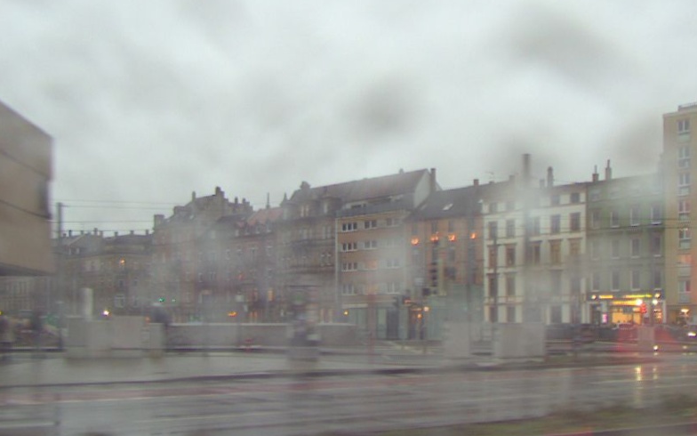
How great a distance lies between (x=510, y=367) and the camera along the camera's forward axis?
28257mm

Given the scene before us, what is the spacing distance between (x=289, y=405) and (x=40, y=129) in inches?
493

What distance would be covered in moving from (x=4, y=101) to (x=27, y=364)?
8234 millimetres

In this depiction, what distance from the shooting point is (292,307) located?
96.5 feet

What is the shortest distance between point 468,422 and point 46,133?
23.6 meters

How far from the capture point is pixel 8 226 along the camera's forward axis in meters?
26.5

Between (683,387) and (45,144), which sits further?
(45,144)

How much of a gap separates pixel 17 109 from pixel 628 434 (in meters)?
23.1

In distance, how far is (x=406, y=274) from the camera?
41.6 meters

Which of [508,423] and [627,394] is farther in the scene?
[627,394]

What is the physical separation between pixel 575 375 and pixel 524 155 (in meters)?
8.27

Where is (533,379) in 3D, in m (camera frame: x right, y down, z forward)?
(6.05, 5.12, 28.68)

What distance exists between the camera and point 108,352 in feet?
98.7

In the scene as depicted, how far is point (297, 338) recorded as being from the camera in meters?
29.3

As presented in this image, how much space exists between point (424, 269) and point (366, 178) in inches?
194

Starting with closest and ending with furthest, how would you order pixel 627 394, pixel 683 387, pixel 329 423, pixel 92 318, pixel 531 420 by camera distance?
pixel 329 423
pixel 531 420
pixel 627 394
pixel 683 387
pixel 92 318

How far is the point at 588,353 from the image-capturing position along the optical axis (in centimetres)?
2837

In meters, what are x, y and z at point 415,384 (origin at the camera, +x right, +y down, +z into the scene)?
(3.16, 7.60, 41.13)

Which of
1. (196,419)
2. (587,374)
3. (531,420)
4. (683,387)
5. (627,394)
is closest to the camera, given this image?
(196,419)

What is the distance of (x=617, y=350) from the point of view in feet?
104

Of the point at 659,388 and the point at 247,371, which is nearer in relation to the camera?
the point at 659,388

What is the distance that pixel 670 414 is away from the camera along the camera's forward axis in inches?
482

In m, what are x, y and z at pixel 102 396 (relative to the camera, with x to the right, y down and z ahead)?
(-8.62, 5.99, 29.87)
